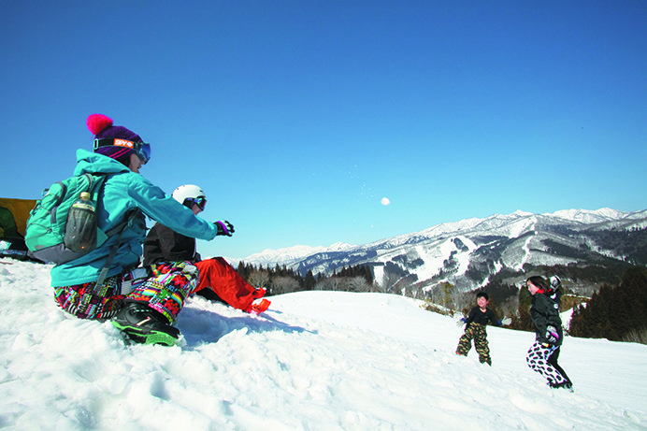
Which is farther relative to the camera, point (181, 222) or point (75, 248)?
point (181, 222)

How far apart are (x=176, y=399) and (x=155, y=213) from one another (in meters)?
1.41

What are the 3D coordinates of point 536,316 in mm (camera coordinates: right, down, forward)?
(3801, 1805, 5375)

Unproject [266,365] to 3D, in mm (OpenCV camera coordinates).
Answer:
(-480, 1271, 2555)

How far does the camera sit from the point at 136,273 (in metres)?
2.69

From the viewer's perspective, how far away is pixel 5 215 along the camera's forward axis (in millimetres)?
8719

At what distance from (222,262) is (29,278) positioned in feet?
12.2

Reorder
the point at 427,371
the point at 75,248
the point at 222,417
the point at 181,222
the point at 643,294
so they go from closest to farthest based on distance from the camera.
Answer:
the point at 222,417
the point at 75,248
the point at 181,222
the point at 427,371
the point at 643,294

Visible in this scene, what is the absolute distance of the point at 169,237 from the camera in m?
4.15

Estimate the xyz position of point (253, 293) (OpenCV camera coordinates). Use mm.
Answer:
(-1060, 1181, 4578)

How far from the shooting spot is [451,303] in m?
70.4

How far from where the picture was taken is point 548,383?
496cm

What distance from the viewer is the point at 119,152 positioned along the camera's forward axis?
270 cm

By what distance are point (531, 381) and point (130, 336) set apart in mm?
4763

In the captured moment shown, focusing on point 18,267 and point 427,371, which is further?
point 18,267

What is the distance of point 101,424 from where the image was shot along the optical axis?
1.37m

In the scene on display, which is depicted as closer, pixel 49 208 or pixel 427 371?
pixel 49 208

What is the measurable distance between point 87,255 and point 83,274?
15 cm

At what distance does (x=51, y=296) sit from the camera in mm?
2818

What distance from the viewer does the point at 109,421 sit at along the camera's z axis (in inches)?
55.0

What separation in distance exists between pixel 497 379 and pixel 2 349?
4664 mm

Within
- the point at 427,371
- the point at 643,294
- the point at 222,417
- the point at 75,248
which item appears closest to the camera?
the point at 222,417

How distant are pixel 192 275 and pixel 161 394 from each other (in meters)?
1.27
